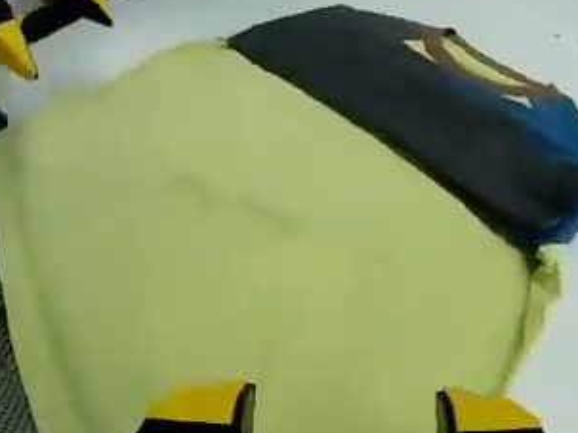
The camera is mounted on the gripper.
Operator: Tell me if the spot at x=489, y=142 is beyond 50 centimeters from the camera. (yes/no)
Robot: No
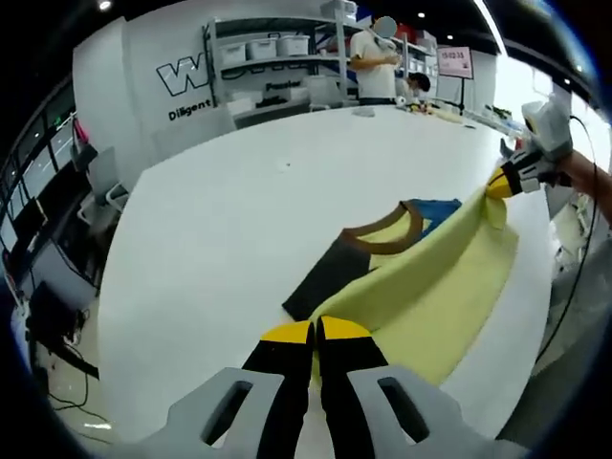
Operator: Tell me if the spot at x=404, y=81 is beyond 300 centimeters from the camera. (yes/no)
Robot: No
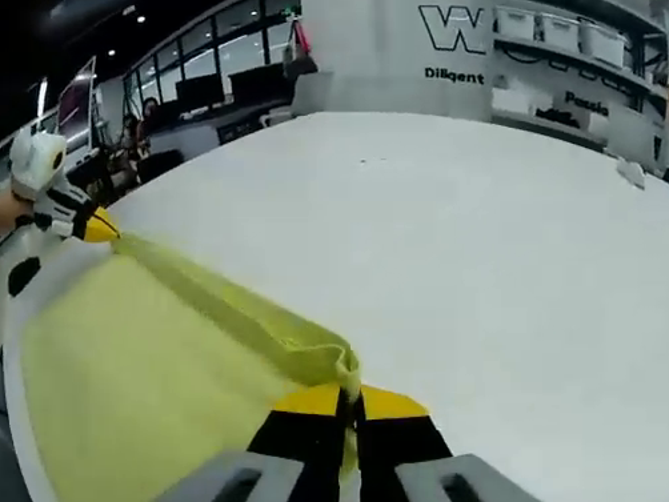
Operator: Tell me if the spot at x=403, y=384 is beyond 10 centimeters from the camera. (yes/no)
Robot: Yes
